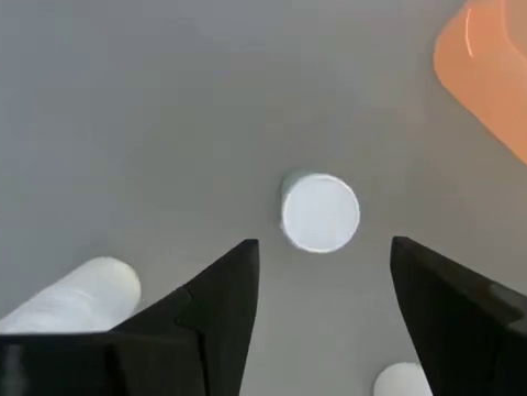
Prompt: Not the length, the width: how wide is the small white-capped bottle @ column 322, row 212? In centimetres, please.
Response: 2.9 cm.

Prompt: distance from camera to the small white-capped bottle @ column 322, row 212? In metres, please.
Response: 0.124 m.

